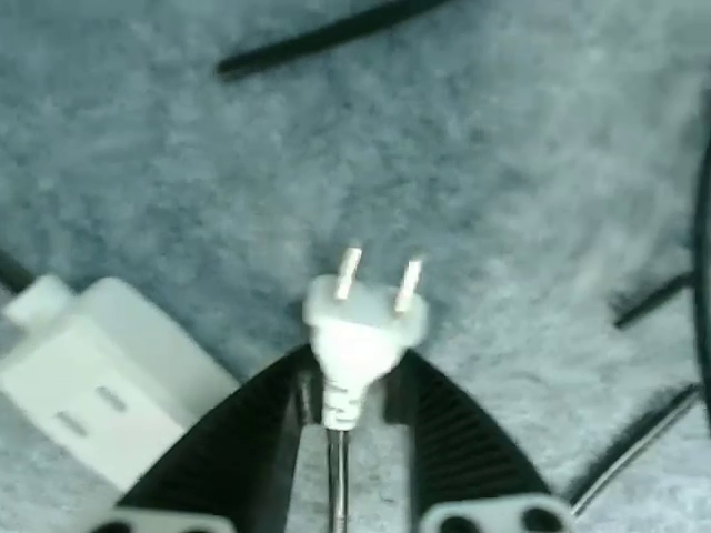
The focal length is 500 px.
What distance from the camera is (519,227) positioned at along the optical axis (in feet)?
0.324

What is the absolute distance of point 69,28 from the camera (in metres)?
0.082

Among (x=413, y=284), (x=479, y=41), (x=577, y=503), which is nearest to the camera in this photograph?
(x=479, y=41)

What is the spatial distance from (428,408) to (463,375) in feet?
0.070

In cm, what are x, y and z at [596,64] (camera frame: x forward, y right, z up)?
(8.4, 3.8, 3.4)

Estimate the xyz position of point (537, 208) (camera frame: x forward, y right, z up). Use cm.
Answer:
(9.7, 3.3, 1.1)

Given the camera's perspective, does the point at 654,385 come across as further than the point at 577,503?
No

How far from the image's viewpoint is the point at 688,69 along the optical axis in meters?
0.084

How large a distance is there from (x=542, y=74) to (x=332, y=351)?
64mm

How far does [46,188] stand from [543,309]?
103 mm

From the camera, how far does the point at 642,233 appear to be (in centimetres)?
9.9

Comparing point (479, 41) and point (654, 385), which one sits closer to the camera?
point (479, 41)

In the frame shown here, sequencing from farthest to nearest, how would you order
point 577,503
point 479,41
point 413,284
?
1. point 577,503
2. point 413,284
3. point 479,41

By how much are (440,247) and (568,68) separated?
0.127ft

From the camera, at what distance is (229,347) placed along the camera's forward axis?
11.5 centimetres

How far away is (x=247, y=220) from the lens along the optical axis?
9.9 centimetres

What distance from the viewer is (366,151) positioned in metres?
0.092

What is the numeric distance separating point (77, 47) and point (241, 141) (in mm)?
30

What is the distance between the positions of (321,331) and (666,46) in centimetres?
7.8

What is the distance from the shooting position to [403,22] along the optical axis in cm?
8.2

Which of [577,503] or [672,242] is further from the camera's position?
[577,503]

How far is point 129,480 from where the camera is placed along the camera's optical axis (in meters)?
0.108

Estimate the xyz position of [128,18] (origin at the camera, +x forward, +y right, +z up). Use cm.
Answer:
(8.2, -3.9, 4.0)
